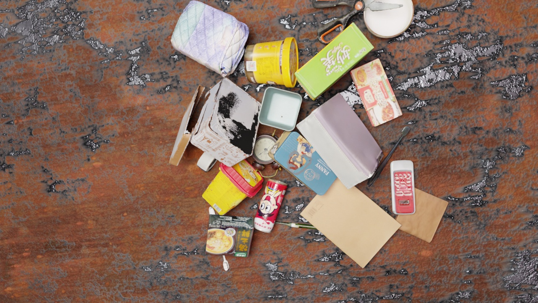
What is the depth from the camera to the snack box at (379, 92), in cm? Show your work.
Opposite edges: (364, 64), (388, 121)
Real span across the line of sight: about 15.4 cm
Span in the image = sqrt((388 - 364)^2 + (121 - 64)^2) = 62 px
Focal length: about 390 px
Depth = focal length * real span / span in the image = 390 * 15.4 / 62 = 96.9 cm
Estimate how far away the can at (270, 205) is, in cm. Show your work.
Opposite edges: (278, 180), (260, 231)
Real span across the line of sight: about 13.9 cm
Span in the image = sqrt((278 - 260)^2 + (231 - 180)^2) = 54 px
Depth = focal length * real span / span in the image = 390 * 13.9 / 54 = 100.4 cm
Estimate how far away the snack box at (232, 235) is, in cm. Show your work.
Opposite edges: (206, 235), (252, 235)
Real span across the line of sight: about 11.8 cm
Span in the image = 252 - 206 = 46 px
Depth = focal length * real span / span in the image = 390 * 11.8 / 46 = 100.0 cm
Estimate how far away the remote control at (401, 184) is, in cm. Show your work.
Opposite edges: (401, 160), (404, 214)
Real span across the line of sight: about 13.6 cm
Span in the image = sqrt((404 - 401)^2 + (214 - 160)^2) = 54 px
Depth = focal length * real span / span in the image = 390 * 13.6 / 54 = 98.2 cm
